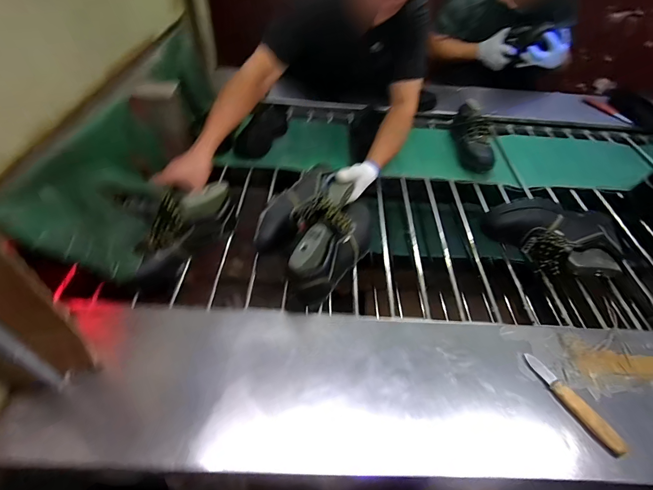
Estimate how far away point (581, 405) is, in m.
0.523
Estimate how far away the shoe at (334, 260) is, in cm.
69.4
